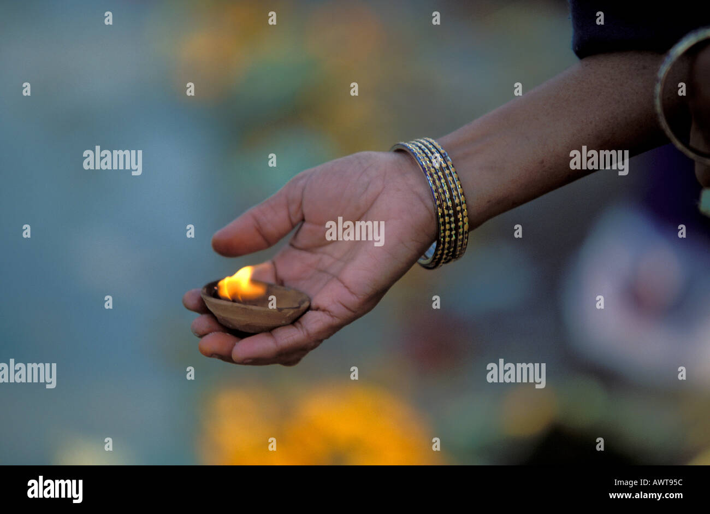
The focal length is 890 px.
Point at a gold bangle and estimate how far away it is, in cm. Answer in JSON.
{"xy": [442, 201], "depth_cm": 46.0}
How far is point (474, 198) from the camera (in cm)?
46.6
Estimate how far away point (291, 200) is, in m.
0.510
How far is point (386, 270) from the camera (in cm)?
47.0
